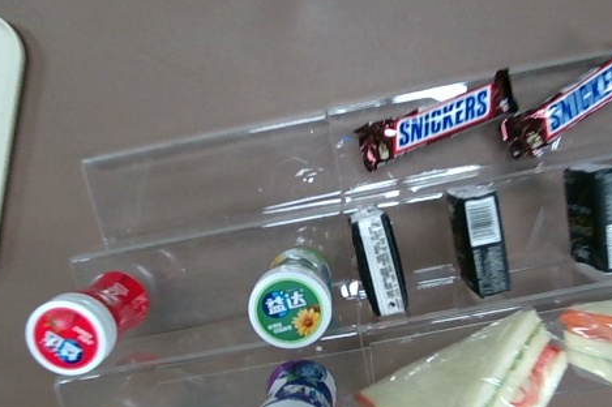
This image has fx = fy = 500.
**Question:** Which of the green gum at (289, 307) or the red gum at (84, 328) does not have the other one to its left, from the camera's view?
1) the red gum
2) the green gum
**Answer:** 1

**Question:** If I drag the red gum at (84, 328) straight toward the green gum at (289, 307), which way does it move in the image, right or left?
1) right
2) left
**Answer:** 1

